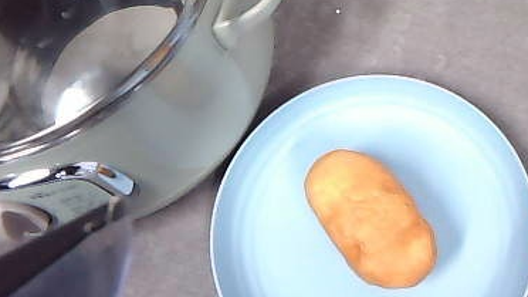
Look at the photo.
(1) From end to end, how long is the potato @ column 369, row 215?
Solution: around 8.8 cm
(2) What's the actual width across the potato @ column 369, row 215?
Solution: around 5.1 cm
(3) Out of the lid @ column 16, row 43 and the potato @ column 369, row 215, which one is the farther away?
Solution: the lid
